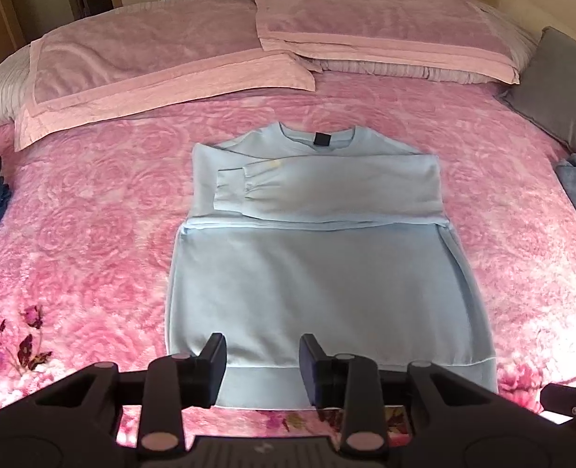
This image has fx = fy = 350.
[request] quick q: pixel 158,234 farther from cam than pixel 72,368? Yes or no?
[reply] Yes
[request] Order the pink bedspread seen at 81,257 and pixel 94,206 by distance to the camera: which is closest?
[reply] The pink bedspread seen at 81,257
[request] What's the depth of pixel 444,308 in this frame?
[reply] 46.2 centimetres
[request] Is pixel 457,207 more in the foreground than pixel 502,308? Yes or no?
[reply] No
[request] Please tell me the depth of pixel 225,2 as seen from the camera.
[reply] 83.6 centimetres
